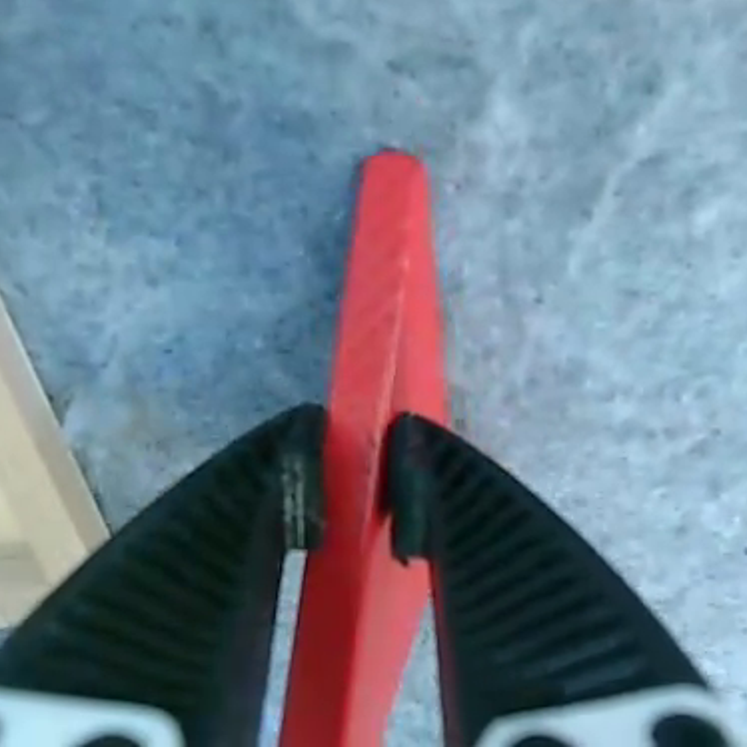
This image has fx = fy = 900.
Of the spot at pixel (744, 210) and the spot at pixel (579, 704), the spot at pixel (744, 210) is lower.
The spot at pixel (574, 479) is 0.000 m above the table.
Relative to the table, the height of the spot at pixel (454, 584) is 0.050 m.
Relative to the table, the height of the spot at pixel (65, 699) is 0.068 m.
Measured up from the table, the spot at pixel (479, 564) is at 0.048 m.
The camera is 0.113 m above the table.
